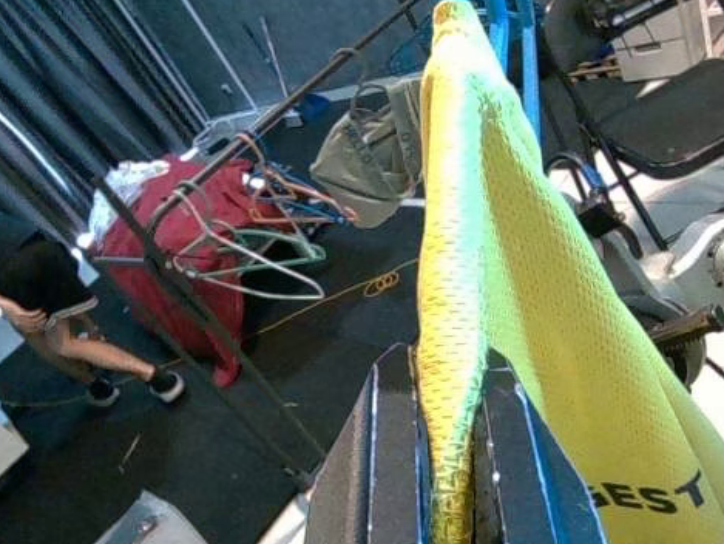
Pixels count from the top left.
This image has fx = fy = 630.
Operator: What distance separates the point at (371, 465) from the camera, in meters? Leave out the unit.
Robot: 0.074
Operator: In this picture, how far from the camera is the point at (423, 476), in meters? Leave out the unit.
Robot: 0.073
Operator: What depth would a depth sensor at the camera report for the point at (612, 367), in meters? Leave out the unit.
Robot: 0.133
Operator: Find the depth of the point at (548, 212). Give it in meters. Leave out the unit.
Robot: 0.125
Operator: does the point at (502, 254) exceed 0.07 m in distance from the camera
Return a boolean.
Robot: True
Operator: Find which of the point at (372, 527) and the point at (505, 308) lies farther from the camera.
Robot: point at (505, 308)
